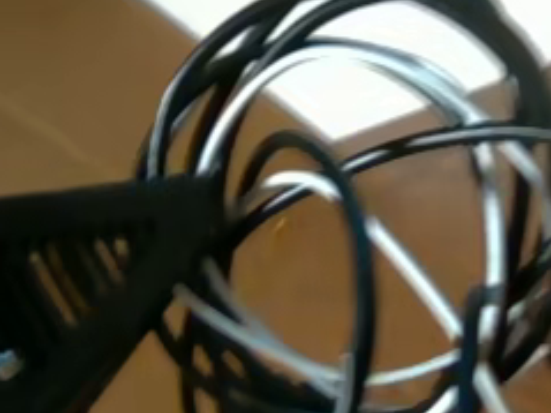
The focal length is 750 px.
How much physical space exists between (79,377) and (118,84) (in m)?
0.903

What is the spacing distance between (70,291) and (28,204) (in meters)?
0.023

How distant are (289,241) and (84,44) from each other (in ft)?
1.219

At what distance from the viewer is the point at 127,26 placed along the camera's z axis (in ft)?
3.448

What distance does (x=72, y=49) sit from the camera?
102.6 cm

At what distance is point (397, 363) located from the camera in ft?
1.994

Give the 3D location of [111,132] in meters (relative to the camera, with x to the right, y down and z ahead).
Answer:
(-0.215, -0.096, 1.040)

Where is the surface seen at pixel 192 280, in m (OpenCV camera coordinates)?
(-0.021, 0.019, 0.193)

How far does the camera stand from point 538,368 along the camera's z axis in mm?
465

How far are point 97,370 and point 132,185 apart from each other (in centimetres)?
4.6

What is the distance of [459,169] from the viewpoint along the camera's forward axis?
0.719m

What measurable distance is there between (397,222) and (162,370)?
42.2 cm

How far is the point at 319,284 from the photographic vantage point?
32.65 inches

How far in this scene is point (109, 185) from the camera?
0.192 metres

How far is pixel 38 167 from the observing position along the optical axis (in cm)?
100.4

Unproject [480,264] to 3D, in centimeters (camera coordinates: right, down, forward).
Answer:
(16.7, 4.7, 59.3)

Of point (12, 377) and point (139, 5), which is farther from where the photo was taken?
point (139, 5)

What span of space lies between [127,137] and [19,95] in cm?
14.2

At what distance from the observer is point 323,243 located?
35.00 inches
